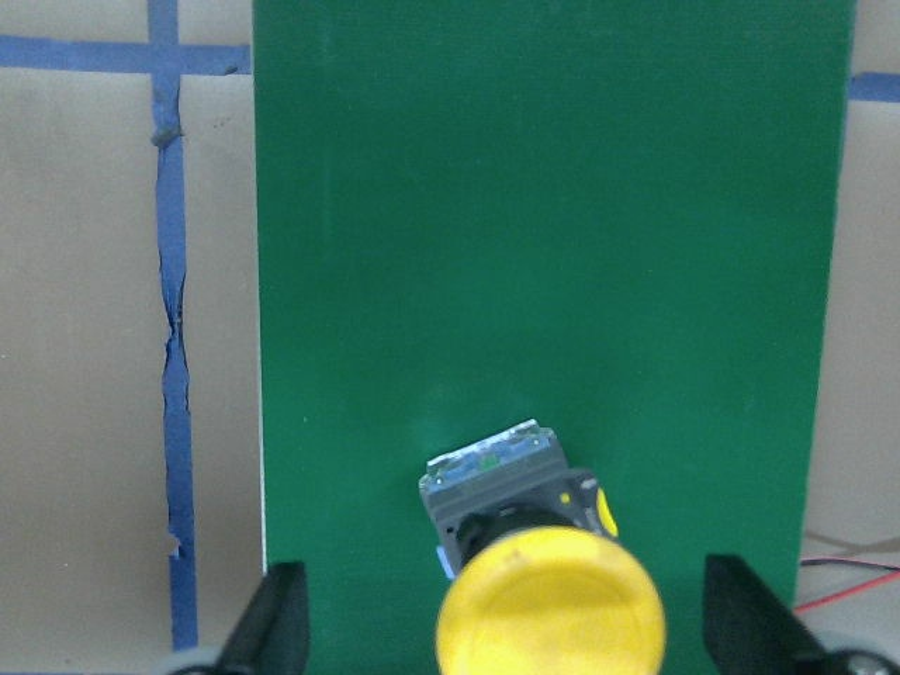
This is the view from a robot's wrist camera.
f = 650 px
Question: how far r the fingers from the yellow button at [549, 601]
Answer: 2.5 centimeters

